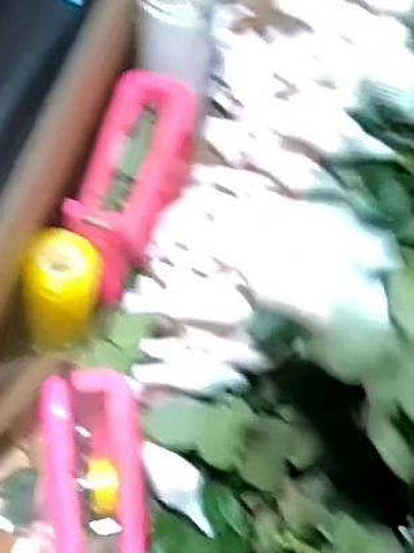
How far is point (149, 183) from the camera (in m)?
0.688
